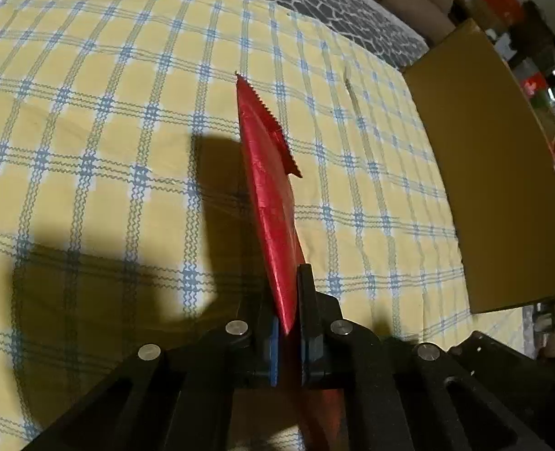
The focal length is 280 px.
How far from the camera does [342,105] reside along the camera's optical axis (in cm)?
22.7

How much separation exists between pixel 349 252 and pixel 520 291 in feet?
0.667

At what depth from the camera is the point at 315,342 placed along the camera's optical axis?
0.072 m

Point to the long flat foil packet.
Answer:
(271, 198)

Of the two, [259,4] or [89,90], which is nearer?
[89,90]

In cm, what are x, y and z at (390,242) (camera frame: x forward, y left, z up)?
(20.2, -8.5, -1.4)

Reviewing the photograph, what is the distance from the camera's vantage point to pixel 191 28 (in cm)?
17.2

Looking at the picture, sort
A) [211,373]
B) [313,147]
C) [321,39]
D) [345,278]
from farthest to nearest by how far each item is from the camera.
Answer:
[321,39] → [313,147] → [345,278] → [211,373]

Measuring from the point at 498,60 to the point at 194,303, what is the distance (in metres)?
0.366

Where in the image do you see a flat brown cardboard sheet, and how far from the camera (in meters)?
(495, 180), 0.229 meters

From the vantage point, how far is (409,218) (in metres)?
0.232

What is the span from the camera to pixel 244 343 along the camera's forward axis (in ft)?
0.245

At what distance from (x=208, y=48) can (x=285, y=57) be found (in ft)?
0.235

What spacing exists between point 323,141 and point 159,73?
0.126 metres

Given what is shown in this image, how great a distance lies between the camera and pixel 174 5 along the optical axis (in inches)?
6.68

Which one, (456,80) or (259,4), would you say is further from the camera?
(456,80)

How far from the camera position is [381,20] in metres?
0.396

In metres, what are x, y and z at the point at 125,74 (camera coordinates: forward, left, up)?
(0.137, 0.095, 0.090)

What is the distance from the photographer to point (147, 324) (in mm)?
112
